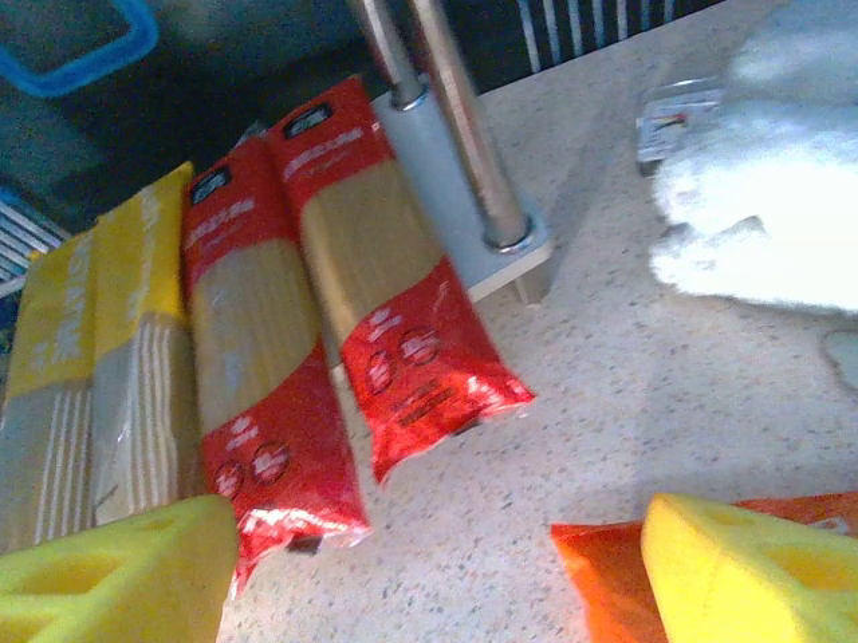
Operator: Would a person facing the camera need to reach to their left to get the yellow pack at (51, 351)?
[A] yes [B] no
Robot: B
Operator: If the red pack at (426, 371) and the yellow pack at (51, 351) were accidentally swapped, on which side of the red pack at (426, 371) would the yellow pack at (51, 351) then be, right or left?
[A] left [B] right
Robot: B
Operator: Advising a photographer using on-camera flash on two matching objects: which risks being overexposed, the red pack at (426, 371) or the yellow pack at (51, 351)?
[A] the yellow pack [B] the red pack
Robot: B
